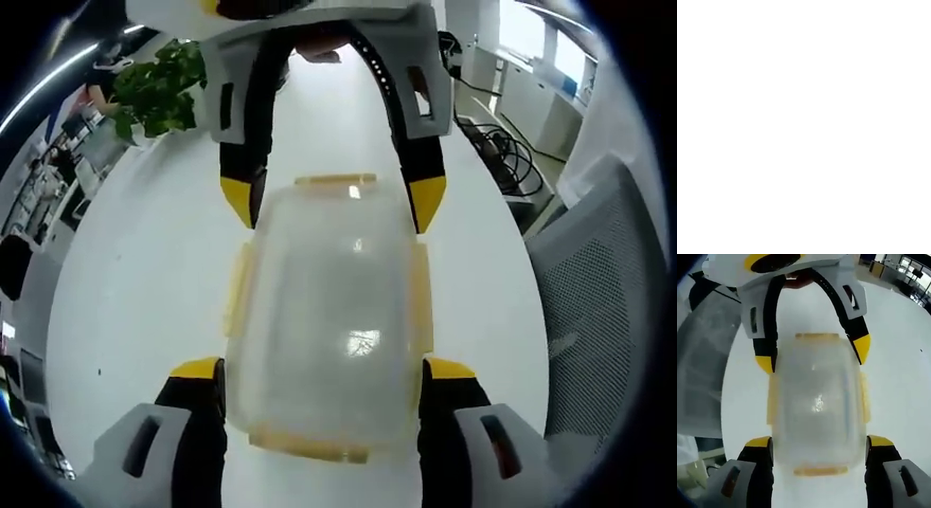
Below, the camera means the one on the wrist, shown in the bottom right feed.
The depth gap between the spot at <855, 350> and the farther spot at <795, 418> is 4cm.
The camera sees the spot at <754, 429> at a depth of 19cm.
Out of the spot at <790, 359> and the spot at <747, 413>, the one further from the camera is the spot at <747, 413>.
The spot at <828, 442> sits 14cm from the camera.
The spot at <828, 442> lies at a distance from the spot at <855, 350> of about 13cm.
In camera coordinates, the spot at <796, 300> has a depth of 30cm.
A straight line from the spot at <795, 418> to the spot at <747, 413> would be 11cm long.
A straight line from the spot at <790, 359> to the spot at <796, 300> would be 26cm long.
